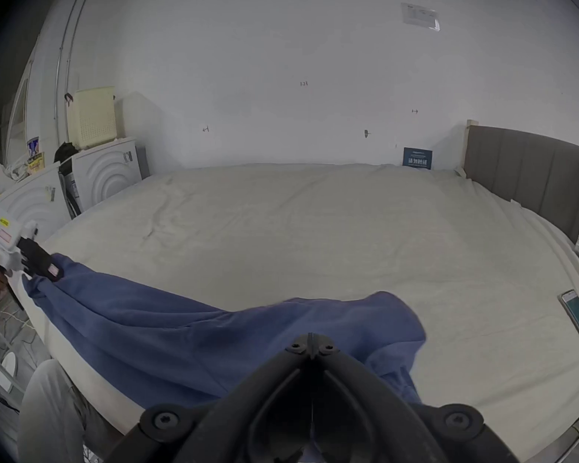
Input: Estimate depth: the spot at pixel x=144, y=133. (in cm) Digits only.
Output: 130
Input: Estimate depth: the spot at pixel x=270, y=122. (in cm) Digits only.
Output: 111
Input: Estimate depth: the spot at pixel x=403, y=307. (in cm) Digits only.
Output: 17
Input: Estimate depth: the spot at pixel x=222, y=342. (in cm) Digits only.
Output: 18
